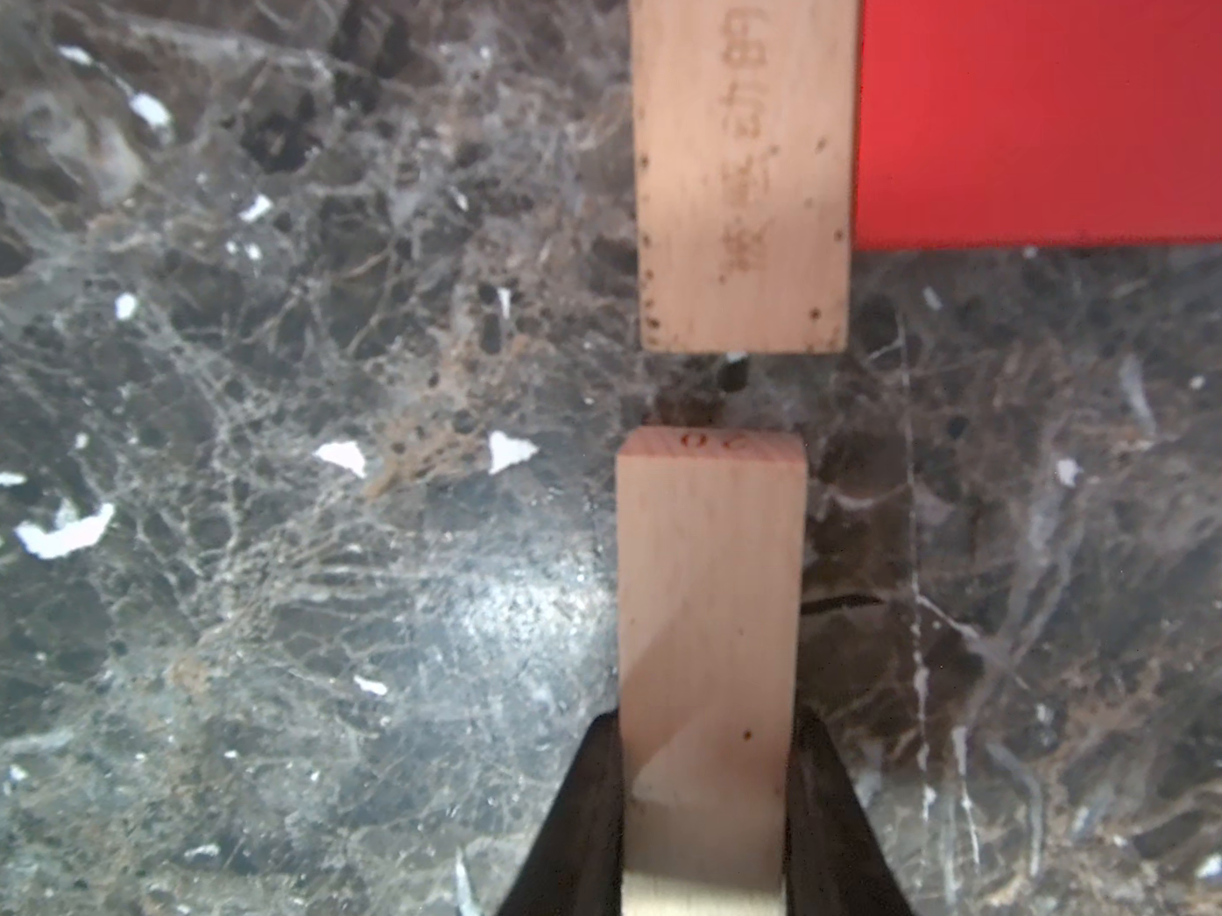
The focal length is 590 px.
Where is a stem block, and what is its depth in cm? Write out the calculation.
Pixel: (744, 110)
Endpoints: (632, 109), (854, 109)
Apparent size = 854 - 632 = 222 px
Actual size ≈ 2.5 cm
Distance from the camera = focal length · actual size / apparent size = 590 · 2.5 / 222 = 6.6 cm
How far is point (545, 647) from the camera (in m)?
0.100
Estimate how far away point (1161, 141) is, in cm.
6.2
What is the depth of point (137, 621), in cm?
10.8
